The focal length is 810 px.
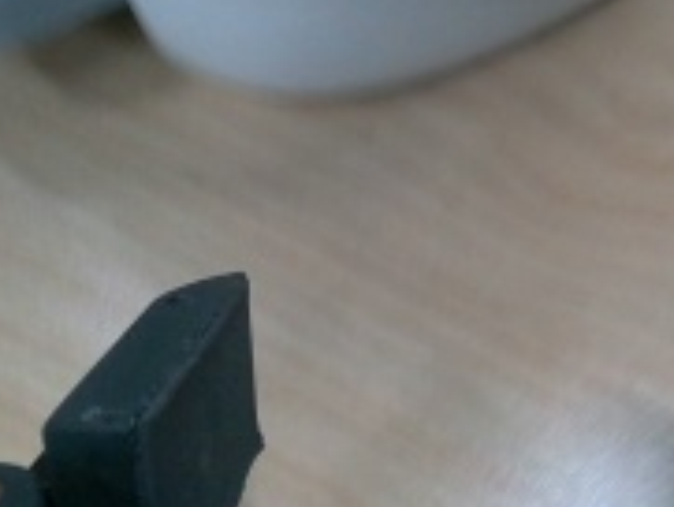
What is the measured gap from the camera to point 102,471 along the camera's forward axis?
0.209 feet

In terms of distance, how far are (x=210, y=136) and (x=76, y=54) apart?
0.138 ft

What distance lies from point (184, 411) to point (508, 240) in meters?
0.08

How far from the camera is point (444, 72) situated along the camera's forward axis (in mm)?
163

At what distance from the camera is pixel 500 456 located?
11.5 centimetres

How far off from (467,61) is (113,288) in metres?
0.08

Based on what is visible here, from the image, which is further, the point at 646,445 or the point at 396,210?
the point at 396,210

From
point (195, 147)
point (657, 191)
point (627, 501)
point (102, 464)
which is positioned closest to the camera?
point (102, 464)

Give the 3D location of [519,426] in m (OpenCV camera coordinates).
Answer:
(0.027, 0.026, 0.118)

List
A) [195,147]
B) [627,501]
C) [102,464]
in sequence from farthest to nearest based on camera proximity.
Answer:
[195,147] → [627,501] → [102,464]

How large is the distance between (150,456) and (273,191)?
0.09 m

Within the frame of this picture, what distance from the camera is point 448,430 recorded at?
0.12 m

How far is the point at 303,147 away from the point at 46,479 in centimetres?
10.1

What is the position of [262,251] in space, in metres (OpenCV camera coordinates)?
(-0.013, 0.000, 0.144)

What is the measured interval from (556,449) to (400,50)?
3.00 inches

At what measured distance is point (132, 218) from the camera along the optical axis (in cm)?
15.3

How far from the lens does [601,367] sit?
121 mm

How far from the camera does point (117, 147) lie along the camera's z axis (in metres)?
0.17

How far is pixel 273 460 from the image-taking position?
121 mm

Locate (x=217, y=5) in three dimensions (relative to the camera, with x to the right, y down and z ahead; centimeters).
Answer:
(-2.0, -4.2, 14.1)

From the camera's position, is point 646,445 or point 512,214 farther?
point 512,214

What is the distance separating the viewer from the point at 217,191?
15.4cm

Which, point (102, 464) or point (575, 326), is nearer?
point (102, 464)
